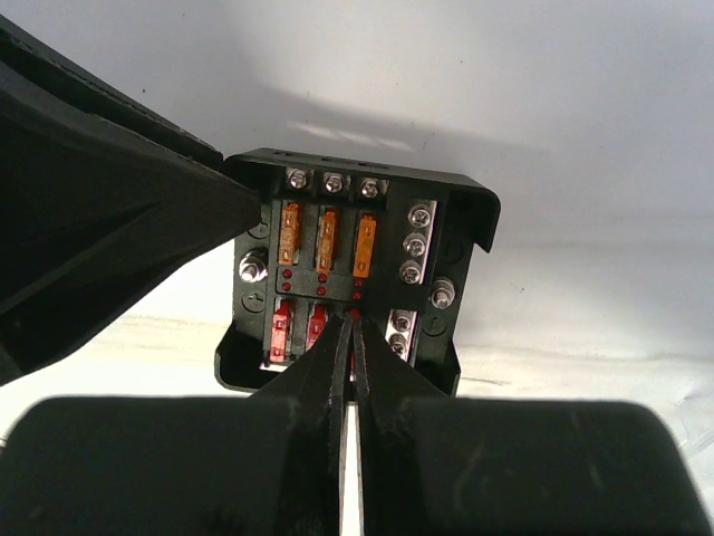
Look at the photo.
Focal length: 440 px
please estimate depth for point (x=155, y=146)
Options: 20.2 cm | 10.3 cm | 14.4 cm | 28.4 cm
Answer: 10.3 cm
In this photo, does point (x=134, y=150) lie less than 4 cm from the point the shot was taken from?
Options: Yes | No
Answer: No
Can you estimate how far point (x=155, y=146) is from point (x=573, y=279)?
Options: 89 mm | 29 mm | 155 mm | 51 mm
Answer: 155 mm
